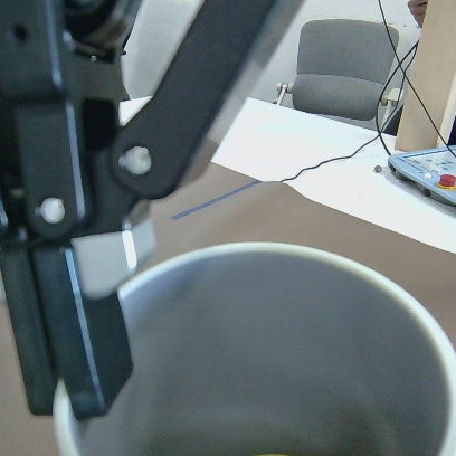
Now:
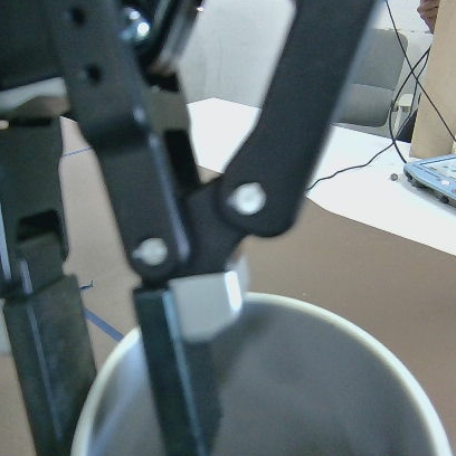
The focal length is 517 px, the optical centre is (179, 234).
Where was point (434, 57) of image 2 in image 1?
[422, 51]
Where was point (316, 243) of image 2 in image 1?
[295, 230]
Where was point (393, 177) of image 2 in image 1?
[377, 169]
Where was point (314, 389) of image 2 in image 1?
[258, 355]
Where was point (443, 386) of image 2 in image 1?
hidden
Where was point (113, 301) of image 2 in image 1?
hidden
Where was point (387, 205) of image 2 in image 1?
[369, 196]
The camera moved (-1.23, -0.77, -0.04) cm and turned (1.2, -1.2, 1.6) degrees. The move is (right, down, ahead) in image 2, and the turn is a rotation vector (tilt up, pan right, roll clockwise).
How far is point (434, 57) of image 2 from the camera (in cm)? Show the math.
Match in image 1: (422, 51)
Lens distortion: small
With the camera's turn undone = (422, 51) rotated by (-1.2, 1.2, -1.6) degrees = (428, 54)
Shift in x = 428 - 434 = -6 px, too small to triangulate
Estimated depth ≈ 113.3 cm
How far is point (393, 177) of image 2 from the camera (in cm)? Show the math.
Match in image 1: (377, 169)
Lens distortion: small
With the camera's turn undone = (377, 169) rotated by (-1.2, 1.2, -1.6) degrees = (387, 174)
Shift in x = 387 - 393 = -6 px, too small to triangulate
Estimated depth ≈ 113.0 cm
